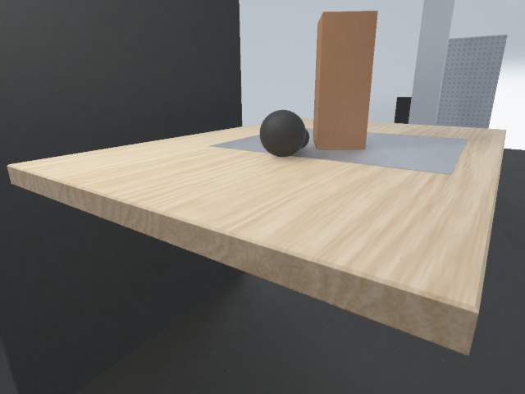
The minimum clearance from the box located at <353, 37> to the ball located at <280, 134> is 0.047 m.
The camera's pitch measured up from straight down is 72 degrees.
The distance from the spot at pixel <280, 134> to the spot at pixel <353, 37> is 0.187 m.
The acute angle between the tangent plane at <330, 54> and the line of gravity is 0 degrees.
